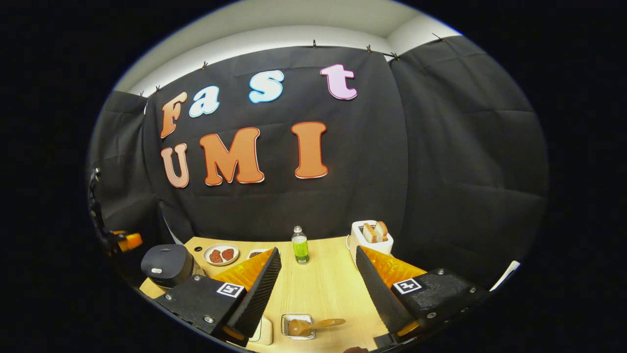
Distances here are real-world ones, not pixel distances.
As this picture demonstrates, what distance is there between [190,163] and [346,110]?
91.5cm

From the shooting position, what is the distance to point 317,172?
0.745 m

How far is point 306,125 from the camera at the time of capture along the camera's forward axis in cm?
70.0

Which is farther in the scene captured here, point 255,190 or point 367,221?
point 255,190

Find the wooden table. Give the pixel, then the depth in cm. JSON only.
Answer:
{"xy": [323, 289], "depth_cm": 40.0}

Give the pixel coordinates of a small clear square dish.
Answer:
(290,317)

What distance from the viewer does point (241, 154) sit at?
700mm

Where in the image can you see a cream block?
(265, 330)

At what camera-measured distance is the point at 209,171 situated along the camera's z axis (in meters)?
0.700

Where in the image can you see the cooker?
[166,265]

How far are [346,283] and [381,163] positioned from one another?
0.651m

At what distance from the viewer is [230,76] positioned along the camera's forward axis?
23.73 inches

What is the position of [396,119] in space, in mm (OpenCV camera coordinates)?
(449, -384, 730)

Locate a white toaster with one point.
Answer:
(365, 247)

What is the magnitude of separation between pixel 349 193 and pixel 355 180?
0.274 feet

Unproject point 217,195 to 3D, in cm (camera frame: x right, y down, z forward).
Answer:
(-53.9, 9.8, 73.1)

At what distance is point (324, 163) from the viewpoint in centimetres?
74.0

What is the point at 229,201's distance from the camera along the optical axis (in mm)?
742

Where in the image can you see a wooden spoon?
(320, 323)

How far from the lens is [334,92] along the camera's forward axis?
0.678m

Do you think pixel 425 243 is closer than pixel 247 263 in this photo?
No

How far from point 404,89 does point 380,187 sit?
0.695 metres

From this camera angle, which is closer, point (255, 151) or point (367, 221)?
point (367, 221)
